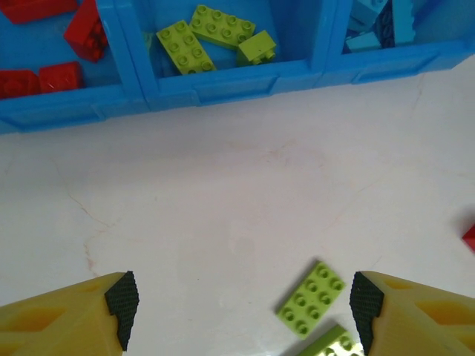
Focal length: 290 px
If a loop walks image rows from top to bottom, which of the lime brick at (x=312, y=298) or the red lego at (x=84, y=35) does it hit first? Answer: The red lego.
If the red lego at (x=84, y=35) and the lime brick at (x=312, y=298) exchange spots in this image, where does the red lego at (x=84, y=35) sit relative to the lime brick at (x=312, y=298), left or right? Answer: Right.
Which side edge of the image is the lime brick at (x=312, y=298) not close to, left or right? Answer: Left.
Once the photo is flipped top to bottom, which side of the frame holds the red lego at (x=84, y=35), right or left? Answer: Left.
